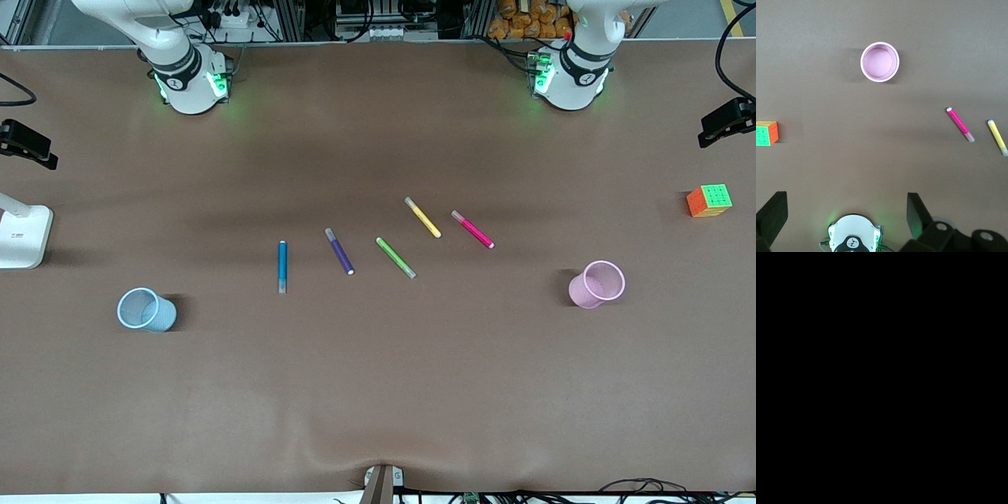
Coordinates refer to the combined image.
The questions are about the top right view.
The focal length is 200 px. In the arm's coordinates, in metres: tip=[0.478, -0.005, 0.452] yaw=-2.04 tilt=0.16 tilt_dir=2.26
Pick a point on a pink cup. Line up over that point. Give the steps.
Pink cup: pixel (863, 62)
Going straight down, the gripper lands at: (866, 112)
Error right in the picture: about -0.001 m
Error up in the picture: about 0.140 m
Picture right, in the arm's axes = (cos(yaw), sin(yaw)) = (cos(-2.04), sin(-2.04)) = (-0.452, -0.892)
Picture up, in the arm's axes = (-sin(yaw), cos(yaw)) = (0.892, -0.452)
Move = error right * picture right + error up * picture up = -0.001 * (-0.452, -0.892) + 0.140 * (0.892, -0.452) = (0.125, -0.062) m
Goal = tip + move = (0.478, -0.005) + (0.125, -0.062) = (0.603, -0.067) m
Distance to move = sqrt(0.125^2 + (-0.062)^2) = 0.140 m
Already lined up (within 0.02 m)? 0.140 >= 0.02, so no
